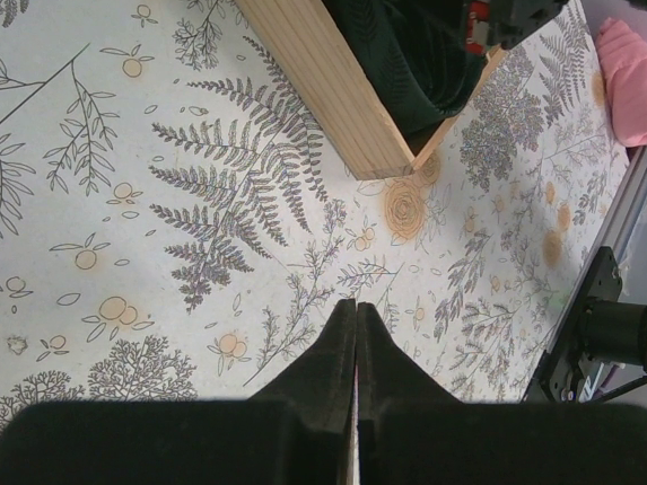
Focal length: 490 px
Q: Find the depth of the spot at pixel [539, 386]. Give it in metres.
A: approx. 0.454 metres
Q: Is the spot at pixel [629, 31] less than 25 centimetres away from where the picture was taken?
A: nope
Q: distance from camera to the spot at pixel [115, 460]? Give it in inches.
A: approx. 1.3 inches
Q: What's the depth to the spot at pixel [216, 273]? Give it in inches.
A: approx. 9.9 inches
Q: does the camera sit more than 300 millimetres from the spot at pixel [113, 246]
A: nope
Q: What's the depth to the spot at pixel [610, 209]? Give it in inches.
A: approx. 22.1 inches
